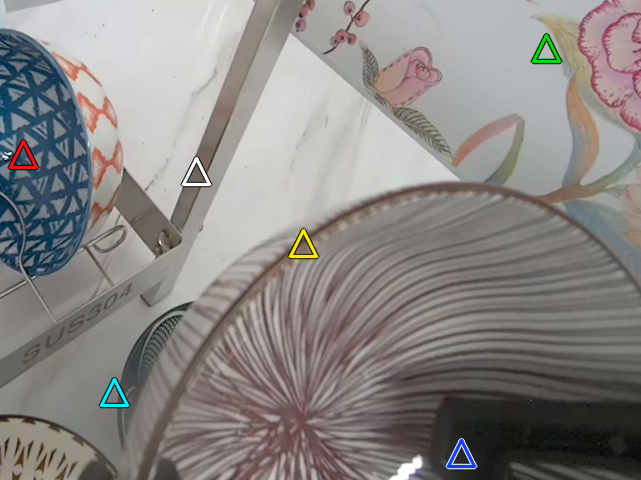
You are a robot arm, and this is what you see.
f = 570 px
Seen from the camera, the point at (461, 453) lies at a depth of 153 mm.
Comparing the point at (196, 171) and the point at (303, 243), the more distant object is the point at (196, 171).
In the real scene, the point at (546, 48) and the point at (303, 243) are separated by 532 mm, point to point.
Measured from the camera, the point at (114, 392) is 300 mm away.
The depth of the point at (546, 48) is 572 mm.
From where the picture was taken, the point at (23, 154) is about 252 mm away.
